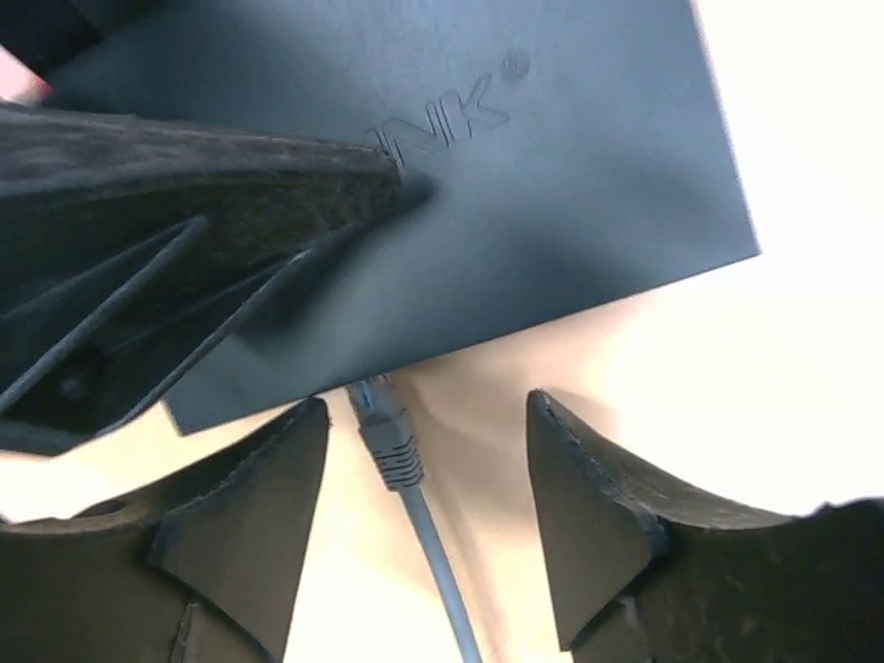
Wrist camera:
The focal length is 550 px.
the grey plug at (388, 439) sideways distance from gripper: left 1cm
